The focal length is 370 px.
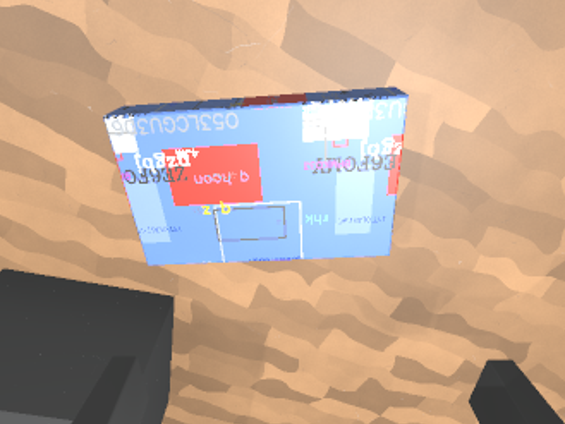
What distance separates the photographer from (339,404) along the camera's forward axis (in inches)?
9.76

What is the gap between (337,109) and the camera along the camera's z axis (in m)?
0.141

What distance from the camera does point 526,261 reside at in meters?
0.195

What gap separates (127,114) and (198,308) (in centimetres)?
11.6

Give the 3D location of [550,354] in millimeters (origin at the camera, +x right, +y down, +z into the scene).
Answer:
(165, 89, 224)

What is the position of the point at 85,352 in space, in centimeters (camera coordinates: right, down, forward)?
(-9.2, 6.5, 15.9)

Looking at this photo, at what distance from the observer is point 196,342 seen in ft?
0.731

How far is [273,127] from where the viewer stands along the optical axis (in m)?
0.144

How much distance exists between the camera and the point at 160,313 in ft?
0.628

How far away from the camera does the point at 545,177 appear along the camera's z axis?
0.175 metres

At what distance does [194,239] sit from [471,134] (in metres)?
0.130

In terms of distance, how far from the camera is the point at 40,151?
17.0 cm
